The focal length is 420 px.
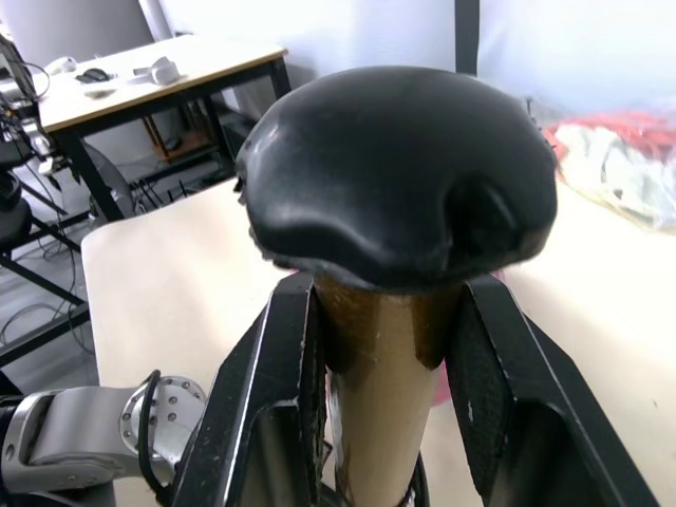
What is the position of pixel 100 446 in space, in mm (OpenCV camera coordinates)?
(-154, 128, 266)

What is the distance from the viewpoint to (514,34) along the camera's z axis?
2.860 feet

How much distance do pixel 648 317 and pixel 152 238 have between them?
64.8 cm

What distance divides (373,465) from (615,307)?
0.39m

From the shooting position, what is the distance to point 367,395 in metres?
0.09

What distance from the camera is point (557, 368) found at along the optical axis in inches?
2.45

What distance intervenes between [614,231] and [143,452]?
0.52 m

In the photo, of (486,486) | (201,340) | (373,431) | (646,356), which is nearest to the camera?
(486,486)

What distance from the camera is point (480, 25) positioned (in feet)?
3.10

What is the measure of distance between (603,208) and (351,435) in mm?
547

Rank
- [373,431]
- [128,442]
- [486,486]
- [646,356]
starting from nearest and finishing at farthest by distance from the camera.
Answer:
1. [486,486]
2. [373,431]
3. [128,442]
4. [646,356]

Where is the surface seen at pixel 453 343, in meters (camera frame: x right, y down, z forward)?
(0.022, 0.018, 0.079)

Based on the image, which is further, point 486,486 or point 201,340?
point 201,340

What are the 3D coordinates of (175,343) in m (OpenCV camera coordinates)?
(-0.177, 0.103, 0.453)

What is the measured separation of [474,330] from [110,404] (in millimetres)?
296

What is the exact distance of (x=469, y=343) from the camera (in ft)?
0.23

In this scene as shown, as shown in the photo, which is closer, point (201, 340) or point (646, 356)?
point (646, 356)

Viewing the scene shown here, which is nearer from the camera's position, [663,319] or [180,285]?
[663,319]

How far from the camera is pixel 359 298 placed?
6.7 cm

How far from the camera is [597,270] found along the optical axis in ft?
1.44

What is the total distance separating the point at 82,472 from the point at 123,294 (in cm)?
30.8

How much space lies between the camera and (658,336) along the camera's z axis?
36.4 centimetres

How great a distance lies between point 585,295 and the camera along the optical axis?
41.4 cm
